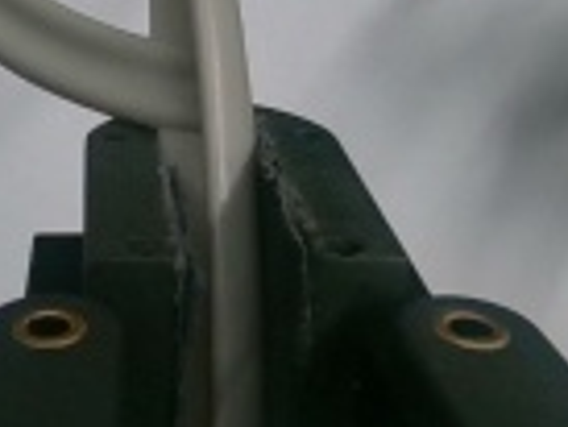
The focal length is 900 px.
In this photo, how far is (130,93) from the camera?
0.309 feet

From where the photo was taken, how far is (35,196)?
345 mm

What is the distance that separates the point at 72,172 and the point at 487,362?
0.304 m

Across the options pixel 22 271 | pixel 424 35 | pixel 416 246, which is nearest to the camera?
pixel 22 271

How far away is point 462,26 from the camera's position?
18.56 inches

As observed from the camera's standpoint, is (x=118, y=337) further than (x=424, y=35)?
No

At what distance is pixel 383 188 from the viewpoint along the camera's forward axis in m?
0.401

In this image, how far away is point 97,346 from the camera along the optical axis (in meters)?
0.068

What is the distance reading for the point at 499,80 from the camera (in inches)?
18.03

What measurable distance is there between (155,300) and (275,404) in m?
0.016

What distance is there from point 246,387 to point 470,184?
34.1cm

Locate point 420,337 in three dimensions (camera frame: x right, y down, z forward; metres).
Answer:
(0.010, 0.009, 0.072)

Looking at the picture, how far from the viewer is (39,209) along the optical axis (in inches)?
13.48

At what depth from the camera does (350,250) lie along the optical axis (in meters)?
0.080

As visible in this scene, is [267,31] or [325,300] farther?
[267,31]

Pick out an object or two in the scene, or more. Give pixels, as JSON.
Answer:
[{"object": "hanger", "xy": [180, 26]}]

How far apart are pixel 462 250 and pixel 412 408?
33.6 cm

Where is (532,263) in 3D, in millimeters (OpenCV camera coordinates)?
(101, 20, 404)
